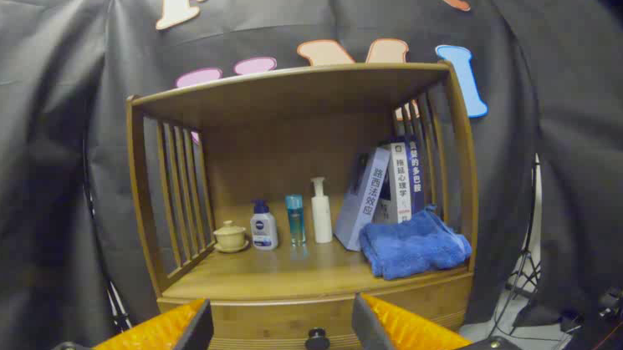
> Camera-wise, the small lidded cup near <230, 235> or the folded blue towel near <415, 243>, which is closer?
folded blue towel
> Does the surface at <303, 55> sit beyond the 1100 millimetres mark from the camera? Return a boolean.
false
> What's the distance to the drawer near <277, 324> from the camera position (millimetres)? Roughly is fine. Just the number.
366
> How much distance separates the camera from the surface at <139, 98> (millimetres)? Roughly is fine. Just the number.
382
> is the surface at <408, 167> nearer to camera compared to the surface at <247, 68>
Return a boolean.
true
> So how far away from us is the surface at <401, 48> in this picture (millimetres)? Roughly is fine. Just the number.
777
